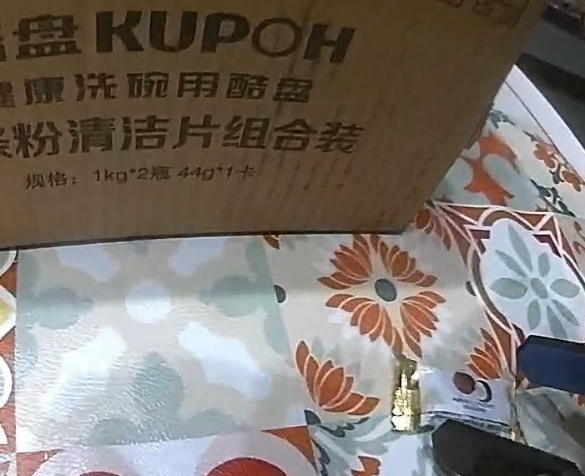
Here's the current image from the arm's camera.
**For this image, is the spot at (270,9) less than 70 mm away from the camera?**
no

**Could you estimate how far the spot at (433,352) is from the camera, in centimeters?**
roughly 18.9 cm

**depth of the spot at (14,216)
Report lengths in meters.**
roughly 0.152 m

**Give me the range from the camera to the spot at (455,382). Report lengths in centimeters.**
roughly 17.1 cm

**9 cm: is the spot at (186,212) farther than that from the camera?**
yes

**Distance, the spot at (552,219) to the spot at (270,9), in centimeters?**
roughly 22.3 cm

